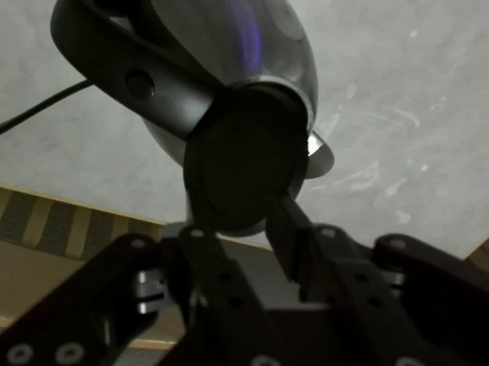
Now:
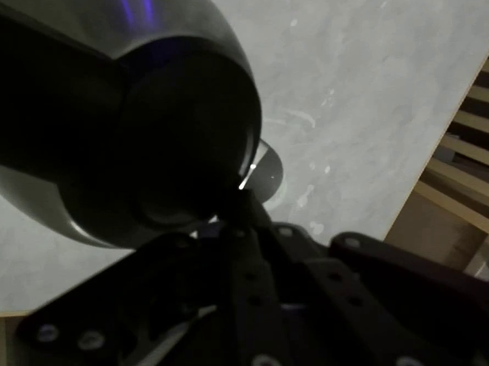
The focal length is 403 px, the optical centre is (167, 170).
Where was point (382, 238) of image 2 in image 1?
[475, 245]
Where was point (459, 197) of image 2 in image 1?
out of view
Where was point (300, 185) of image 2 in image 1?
[391, 176]
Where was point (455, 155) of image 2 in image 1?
out of view
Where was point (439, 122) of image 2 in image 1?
out of view
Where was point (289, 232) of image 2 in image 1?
on the gripper
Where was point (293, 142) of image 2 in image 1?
[392, 137]
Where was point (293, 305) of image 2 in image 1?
on the gripper
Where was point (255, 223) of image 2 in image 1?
on the gripper
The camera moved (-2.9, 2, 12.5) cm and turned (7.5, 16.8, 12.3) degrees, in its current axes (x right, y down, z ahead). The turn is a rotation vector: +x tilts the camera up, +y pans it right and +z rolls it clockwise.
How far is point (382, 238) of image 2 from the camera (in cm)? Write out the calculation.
Same point in image 1: (475, 245)
Lens distortion: small
Without the rotation = (475, 245) rotated by (-7.5, -16.8, -12.3) degrees = (335, 237)
Parallax in x = 335 - 382 = -47 px
Pixels from centre = 335 - 167 = 168 px
Depth = (focal length * move right - pixels from centre * move ahead) / parallax = (403 * (-2.9) - 168 * 12.5) / (-47) = (-1168.7 - 2100) / (-47) = -3268.7 / (-47) = 69.5 cm
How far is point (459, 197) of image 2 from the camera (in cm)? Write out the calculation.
Same point in image 1: out of view, so can't triangulate
Depth by eye ≈ 95.8 cm
